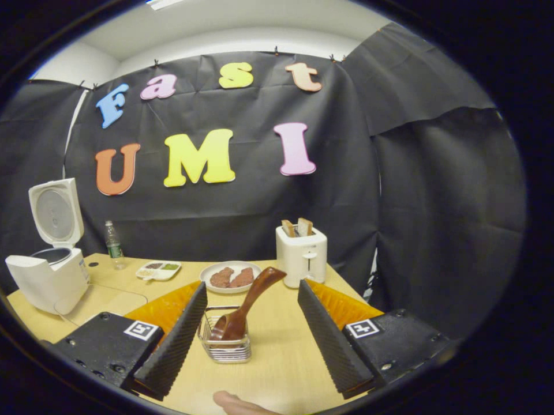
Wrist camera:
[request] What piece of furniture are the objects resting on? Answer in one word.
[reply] Table
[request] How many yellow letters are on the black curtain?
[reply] Two yellow letters
[request] What depth would a depth sensor at the camera report for the brown wooden spoon at <246, 305> (m)? Answer in JSON.
[reply] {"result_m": 0.248}
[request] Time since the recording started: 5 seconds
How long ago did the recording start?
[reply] The recording started 5 seconds ago.
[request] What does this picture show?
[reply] A two-jawed gripper faces a table with kitchen items, including a toaster, an open white cooker and a brown spoon in a wire basket, in front of a black curtain with colourful letters.
